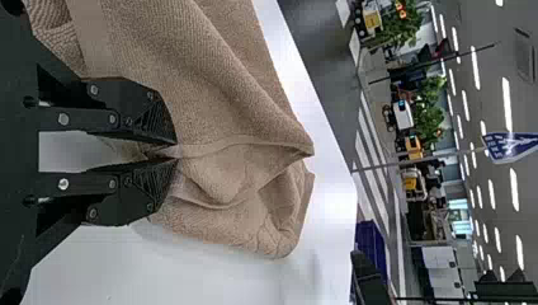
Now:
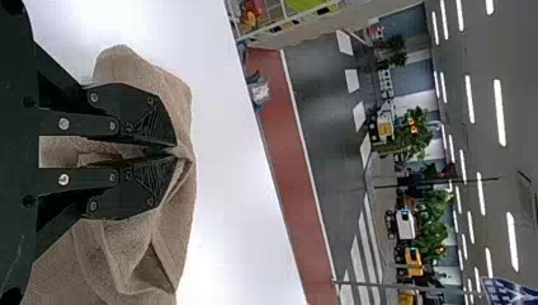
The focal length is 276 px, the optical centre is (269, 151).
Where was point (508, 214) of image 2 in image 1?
[503, 80]
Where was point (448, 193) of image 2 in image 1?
[442, 78]
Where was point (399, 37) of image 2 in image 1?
out of view
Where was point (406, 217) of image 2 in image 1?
[403, 108]
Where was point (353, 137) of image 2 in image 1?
[340, 35]
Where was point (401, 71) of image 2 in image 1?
out of view
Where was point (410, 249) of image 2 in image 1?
[409, 138]
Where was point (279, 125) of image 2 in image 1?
hidden
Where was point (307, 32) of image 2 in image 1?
out of view
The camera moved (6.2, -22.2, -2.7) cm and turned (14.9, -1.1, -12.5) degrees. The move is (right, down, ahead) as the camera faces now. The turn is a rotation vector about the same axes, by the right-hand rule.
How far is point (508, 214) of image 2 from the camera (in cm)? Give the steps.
In image 1: (503, 80)
Lens distortion: small
With the camera's turn undone = (503, 80) rotated by (-14.9, 1.1, 12.5) degrees = (512, 205)
Disparity in y = 205 - 214 = -9 px, too small to triangulate
Depth by eye ≈ 564.7 cm
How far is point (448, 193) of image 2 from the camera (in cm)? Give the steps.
In image 1: (442, 78)
Lens distortion: small
With the camera's turn undone = (442, 78) rotated by (-14.9, 1.1, 12.5) degrees = (450, 190)
Disparity in y = 190 - 193 = -3 px, too small to triangulate
Depth by eye ≈ 1112.0 cm
